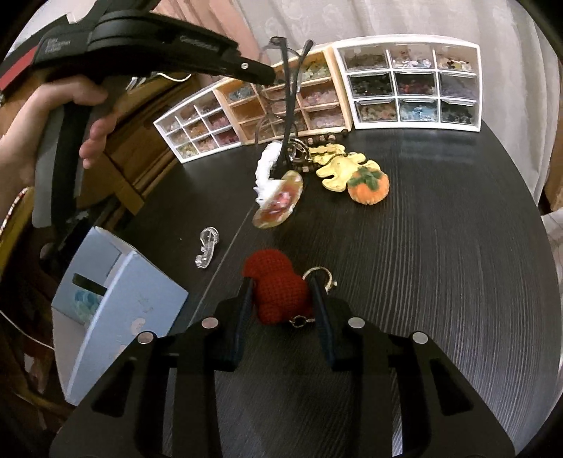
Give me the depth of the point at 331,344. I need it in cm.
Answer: 6.9 cm
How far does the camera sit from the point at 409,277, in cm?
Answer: 12.2 cm
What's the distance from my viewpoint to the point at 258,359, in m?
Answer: 0.124 m
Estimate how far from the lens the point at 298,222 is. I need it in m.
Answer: 0.190 m
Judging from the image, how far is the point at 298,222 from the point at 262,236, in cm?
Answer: 3.5 cm
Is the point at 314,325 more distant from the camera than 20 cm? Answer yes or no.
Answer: no
